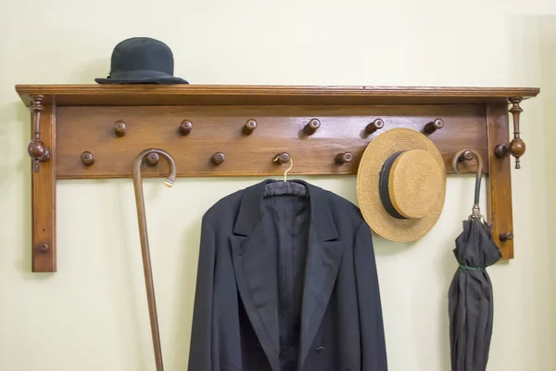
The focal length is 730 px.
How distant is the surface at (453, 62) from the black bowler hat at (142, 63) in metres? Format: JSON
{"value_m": 0.97}
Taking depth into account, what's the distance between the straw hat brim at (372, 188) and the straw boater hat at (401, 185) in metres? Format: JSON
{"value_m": 0.09}
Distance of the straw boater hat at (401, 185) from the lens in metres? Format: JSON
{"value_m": 2.10}
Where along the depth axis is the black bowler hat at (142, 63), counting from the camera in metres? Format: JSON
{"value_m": 1.98}
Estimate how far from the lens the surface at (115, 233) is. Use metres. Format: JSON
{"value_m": 2.15}
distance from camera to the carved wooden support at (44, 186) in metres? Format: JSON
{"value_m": 2.08}
